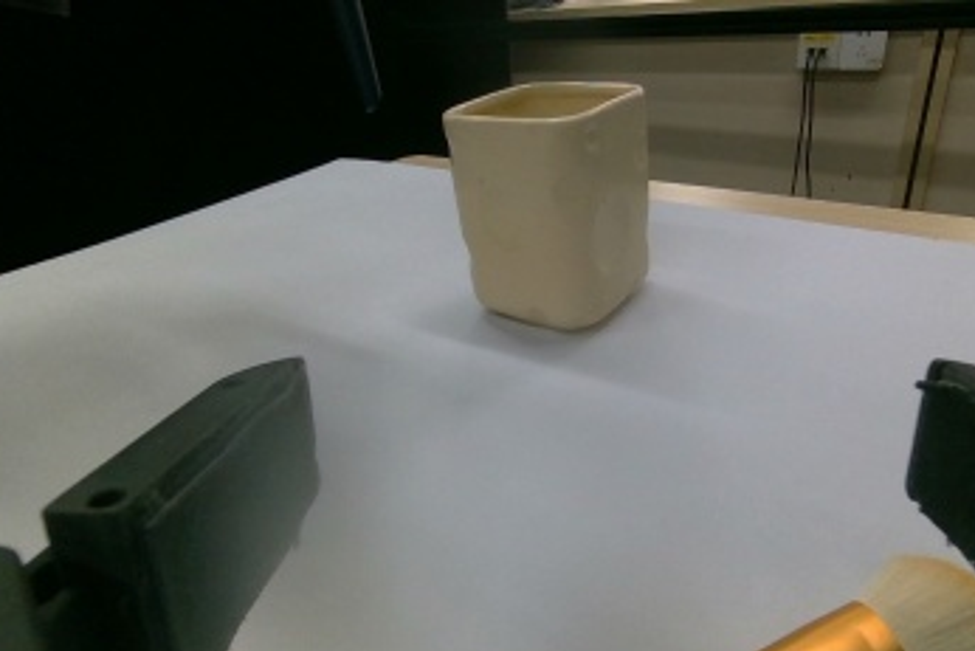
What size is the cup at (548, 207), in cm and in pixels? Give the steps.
Actual span ~ 13.6 cm
Edge pixels: (544, 82), (552, 327)
Span in pixels = sqrt((552 - 544)**2 + (327 - 82)**2) = 245 px
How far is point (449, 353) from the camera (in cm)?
31.4
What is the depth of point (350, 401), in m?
0.285
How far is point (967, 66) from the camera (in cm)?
120.1
